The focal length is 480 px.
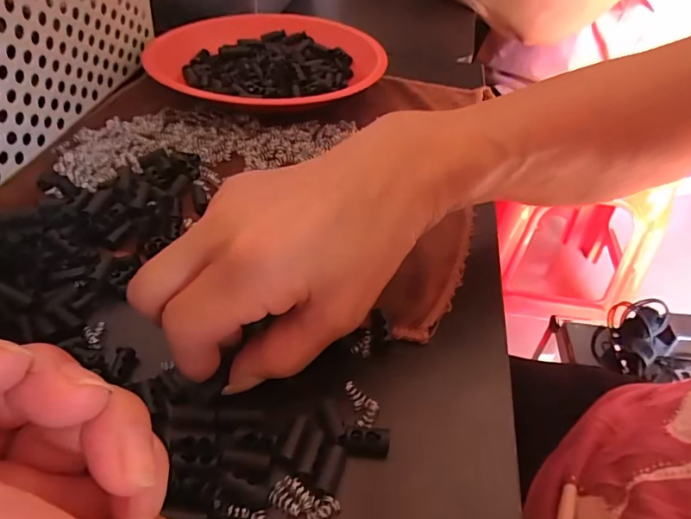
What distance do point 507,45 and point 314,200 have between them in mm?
735

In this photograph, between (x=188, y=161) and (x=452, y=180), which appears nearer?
(x=452, y=180)

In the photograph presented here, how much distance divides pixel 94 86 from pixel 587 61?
0.67 meters

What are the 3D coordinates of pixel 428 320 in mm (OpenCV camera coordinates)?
(42, 31, 246)

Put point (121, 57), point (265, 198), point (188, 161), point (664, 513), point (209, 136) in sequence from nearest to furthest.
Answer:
point (265, 198)
point (664, 513)
point (188, 161)
point (209, 136)
point (121, 57)

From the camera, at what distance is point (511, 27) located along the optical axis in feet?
1.95

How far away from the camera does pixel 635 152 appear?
25.2 centimetres

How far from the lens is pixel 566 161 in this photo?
237 millimetres

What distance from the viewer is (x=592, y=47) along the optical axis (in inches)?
27.56

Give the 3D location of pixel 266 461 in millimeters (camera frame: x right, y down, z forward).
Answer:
(-31, 79, 189)

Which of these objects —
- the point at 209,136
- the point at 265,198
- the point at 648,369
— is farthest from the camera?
the point at 648,369

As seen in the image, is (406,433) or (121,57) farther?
(121,57)

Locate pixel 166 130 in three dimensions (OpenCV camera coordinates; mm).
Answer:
(-133, -95, 362)

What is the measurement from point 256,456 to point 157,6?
0.51 meters

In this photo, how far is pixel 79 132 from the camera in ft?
1.17

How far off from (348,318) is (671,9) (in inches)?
27.82

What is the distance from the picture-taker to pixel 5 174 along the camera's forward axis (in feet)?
1.03

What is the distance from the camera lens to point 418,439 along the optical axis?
321 mm

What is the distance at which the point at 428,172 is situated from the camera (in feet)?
0.65

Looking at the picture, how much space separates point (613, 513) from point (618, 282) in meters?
0.91

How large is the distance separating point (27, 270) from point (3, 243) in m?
0.02

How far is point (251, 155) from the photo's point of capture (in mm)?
343

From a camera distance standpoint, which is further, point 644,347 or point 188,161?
point 644,347
